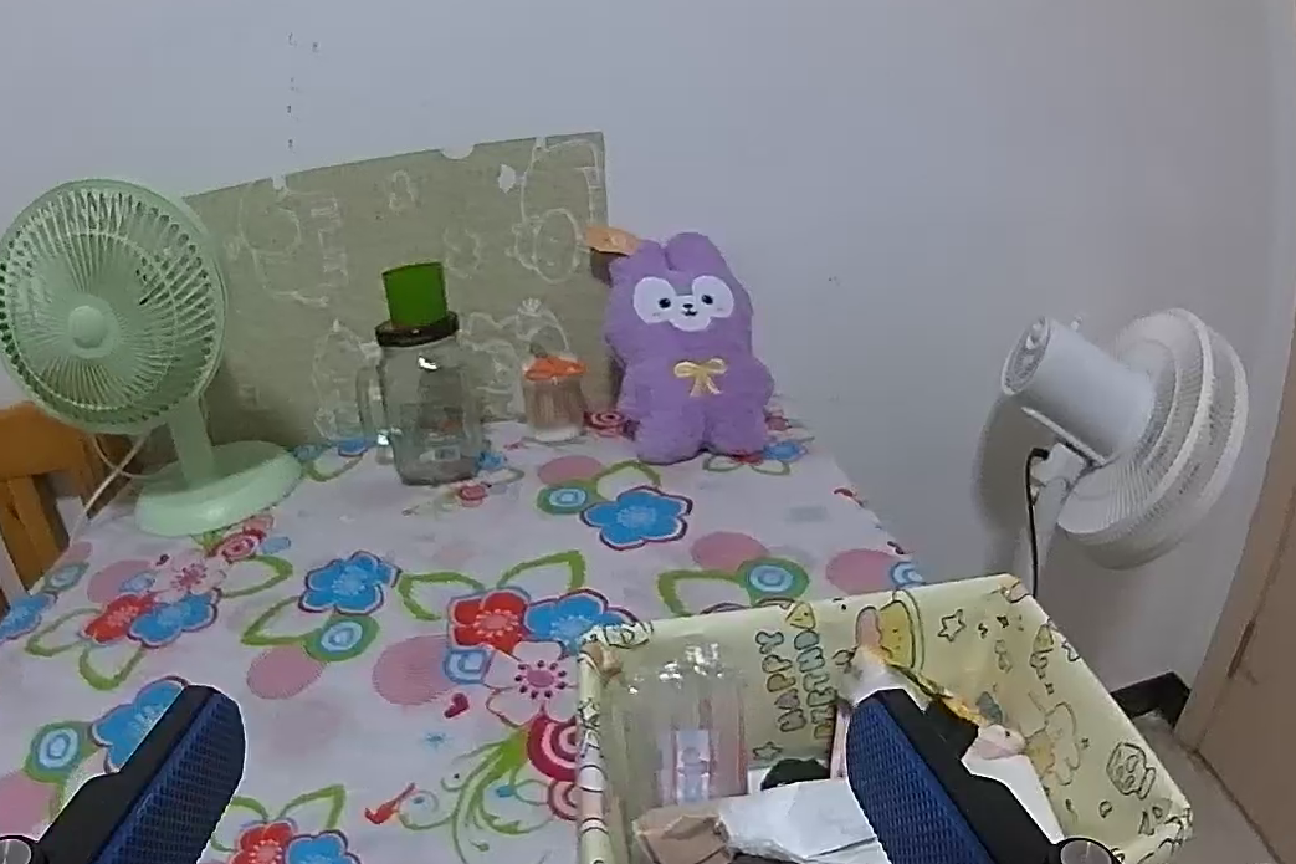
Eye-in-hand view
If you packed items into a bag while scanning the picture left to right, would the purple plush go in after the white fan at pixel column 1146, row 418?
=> No.
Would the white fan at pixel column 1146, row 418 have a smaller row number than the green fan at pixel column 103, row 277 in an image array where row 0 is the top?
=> No.
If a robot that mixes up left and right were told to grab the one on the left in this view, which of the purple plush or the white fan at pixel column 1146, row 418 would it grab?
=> The white fan.
